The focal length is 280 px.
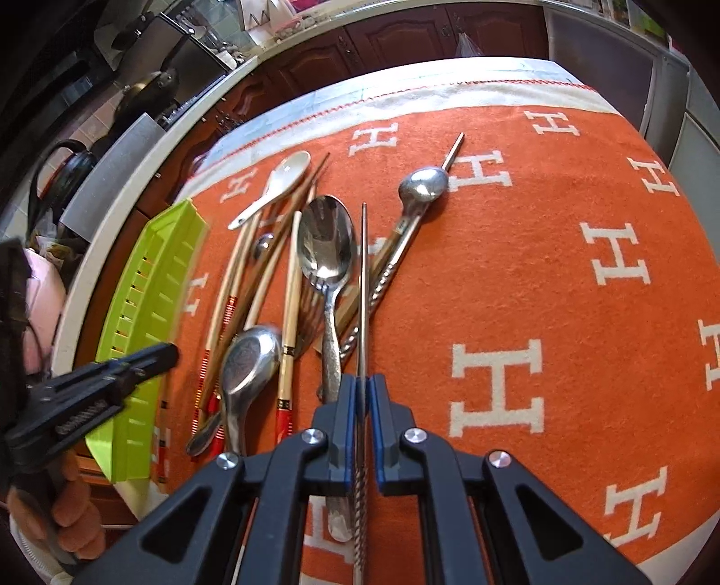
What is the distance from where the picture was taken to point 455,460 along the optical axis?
0.220 feet

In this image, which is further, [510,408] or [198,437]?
[198,437]

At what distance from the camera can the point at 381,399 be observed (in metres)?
0.102

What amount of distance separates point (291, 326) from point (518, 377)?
0.127 metres

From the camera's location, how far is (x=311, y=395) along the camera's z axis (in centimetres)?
14.8

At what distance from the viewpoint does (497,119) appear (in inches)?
7.20

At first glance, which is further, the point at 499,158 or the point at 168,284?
the point at 168,284

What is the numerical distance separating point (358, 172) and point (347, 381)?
174mm

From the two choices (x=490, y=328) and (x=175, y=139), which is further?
(x=175, y=139)

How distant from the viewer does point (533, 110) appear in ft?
0.571

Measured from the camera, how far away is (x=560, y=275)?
12.0cm

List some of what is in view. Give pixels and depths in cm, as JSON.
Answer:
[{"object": "metal chopstick", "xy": [363, 279], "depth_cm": 15.2}]

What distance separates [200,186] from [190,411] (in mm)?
345

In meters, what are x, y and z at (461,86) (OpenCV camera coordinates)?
(0.116, -0.260, 0.225)

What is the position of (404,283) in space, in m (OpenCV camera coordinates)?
(0.025, -0.015, 0.154)

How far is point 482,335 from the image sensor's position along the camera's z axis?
0.127 m

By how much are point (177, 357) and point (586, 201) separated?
307 millimetres

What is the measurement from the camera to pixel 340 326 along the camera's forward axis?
152 millimetres
